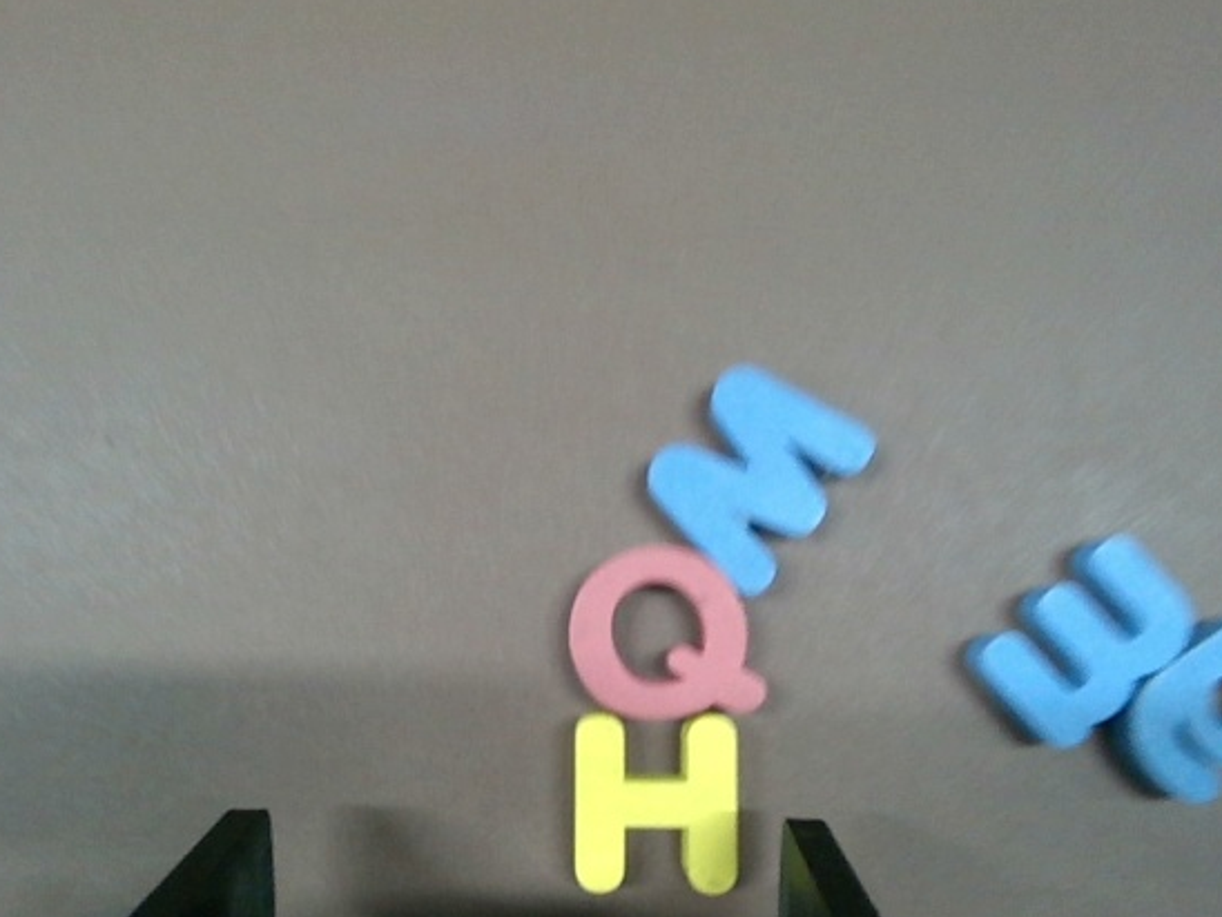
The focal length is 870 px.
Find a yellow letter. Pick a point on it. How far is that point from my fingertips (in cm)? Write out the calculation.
Where the fingertips would meet: pixel (528, 861), depth: about 16.4 cm
Yellow letter: pixel (696, 802), depth: about 15.6 cm
Forward = object depth - fingertip depth = 15.6 - 16.4 = -0.8 cm
Right of the fingertips: about 3.1 cm
Down from the fingertips: about -1.4 cm
Straight-line distance = sqrt(forward^2 + right^2 + down^2) = sqrt((-0.8)^2 + 3.1^2 + (-1.4)^2) = 3.5 cm
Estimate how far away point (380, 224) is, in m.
0.18
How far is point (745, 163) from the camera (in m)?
0.17
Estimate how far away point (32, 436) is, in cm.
17.4
